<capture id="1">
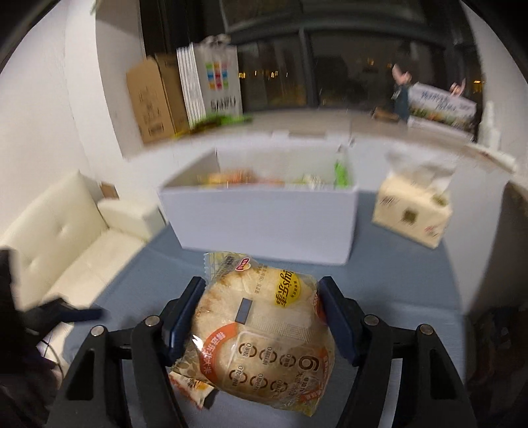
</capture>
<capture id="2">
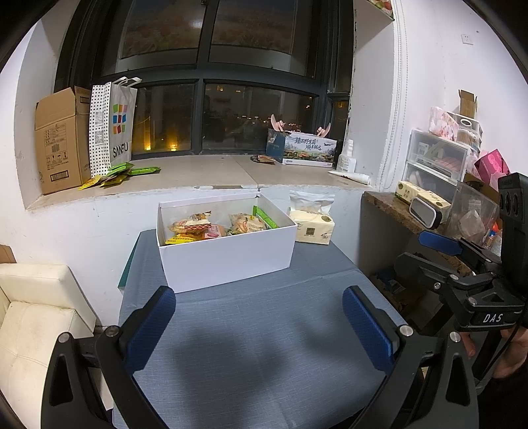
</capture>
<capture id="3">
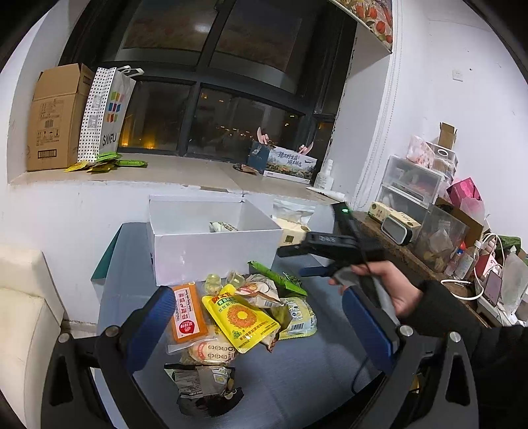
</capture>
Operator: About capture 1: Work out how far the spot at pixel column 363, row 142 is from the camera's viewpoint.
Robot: around 35.6 centimeters
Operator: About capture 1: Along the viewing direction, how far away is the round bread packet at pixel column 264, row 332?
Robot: around 7.6 centimeters
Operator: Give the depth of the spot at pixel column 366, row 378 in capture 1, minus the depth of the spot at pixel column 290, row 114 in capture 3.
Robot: -108.5 centimeters
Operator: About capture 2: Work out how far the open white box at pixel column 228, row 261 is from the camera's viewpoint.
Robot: around 38.6 centimeters
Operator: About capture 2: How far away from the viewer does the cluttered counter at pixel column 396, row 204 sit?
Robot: around 66.0 centimeters
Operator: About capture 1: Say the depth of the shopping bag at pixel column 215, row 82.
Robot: around 71.2 centimeters
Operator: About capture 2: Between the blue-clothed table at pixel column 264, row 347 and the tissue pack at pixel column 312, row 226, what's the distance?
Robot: around 35.3 centimeters
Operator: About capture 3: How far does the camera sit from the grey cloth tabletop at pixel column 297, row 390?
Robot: around 23.3 centimeters
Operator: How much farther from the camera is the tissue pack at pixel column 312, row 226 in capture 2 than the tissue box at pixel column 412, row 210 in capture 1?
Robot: 30.4 centimeters
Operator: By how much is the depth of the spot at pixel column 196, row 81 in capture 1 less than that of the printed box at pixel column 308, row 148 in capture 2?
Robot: 28.1 centimeters
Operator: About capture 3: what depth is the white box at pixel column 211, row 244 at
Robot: around 37.3 centimeters
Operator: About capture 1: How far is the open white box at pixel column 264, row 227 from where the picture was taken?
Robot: around 26.0 centimeters
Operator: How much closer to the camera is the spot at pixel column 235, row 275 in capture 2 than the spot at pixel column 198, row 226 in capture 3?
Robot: 14.5 centimeters
